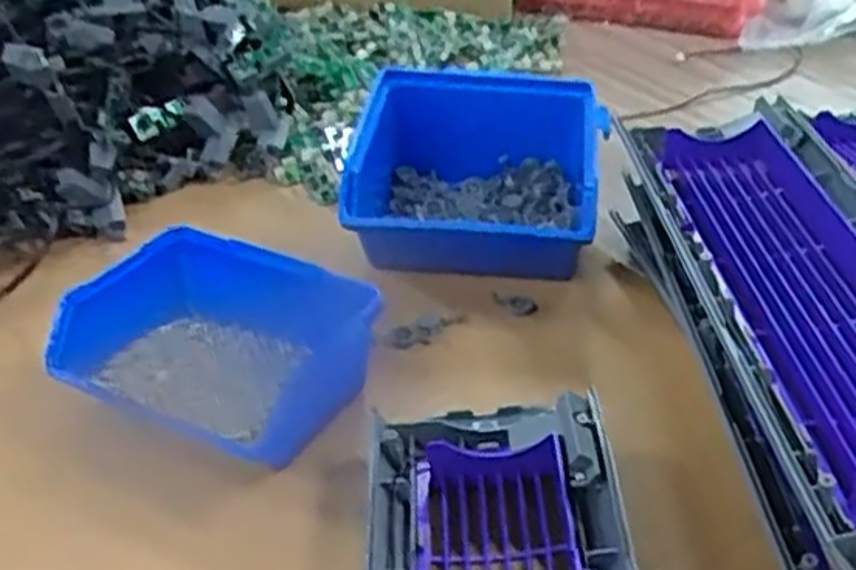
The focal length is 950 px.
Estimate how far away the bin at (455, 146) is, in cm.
47.8
